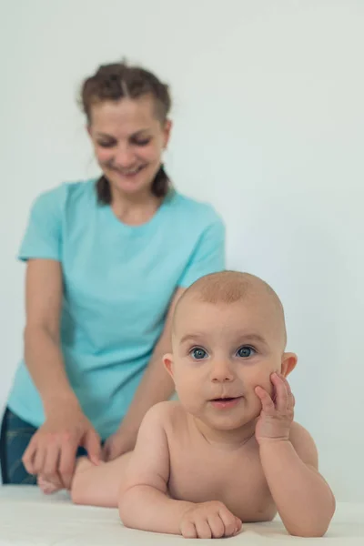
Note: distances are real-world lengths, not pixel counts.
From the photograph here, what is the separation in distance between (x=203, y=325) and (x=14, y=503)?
19.6 inches

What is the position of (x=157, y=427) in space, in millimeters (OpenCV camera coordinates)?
(-34, 215, 1031)

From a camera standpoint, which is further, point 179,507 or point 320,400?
point 320,400

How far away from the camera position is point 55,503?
4.09 ft

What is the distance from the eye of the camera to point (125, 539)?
0.84 meters

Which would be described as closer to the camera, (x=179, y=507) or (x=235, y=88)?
(x=179, y=507)

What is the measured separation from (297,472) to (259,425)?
73mm

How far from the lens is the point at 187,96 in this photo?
2.11 m

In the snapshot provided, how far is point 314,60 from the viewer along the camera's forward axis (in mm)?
2018

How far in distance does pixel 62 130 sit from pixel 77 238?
23.3 inches

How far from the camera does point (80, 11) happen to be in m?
2.23

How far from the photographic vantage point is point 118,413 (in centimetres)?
169

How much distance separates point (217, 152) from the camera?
2082 millimetres

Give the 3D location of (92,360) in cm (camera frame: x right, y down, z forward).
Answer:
(-20, 20, 168)

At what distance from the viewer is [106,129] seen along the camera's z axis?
1.63 meters

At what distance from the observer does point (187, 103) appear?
2.11 metres

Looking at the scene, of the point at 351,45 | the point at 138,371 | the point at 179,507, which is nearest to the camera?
the point at 179,507

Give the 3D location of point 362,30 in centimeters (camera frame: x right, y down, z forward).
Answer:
(49, -65, 199)

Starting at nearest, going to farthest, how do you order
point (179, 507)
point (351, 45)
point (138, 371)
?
point (179, 507)
point (138, 371)
point (351, 45)

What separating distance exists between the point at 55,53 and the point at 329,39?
81 cm

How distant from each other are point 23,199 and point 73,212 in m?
0.51

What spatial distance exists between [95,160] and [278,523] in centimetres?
135
